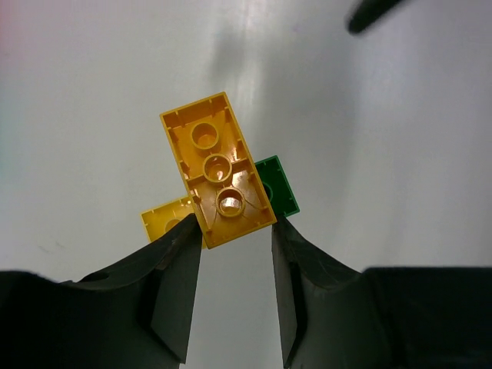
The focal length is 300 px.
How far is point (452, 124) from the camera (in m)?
0.278
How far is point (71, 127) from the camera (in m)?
0.273
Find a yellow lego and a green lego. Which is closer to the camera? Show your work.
Yellow lego: pixel (231, 205), depth ≈ 14.0 cm
Green lego: pixel (275, 184), depth ≈ 16.1 cm
Compare the depths: 14.0 < 16.1
Closer to the camera: yellow lego
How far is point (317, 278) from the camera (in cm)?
7.2
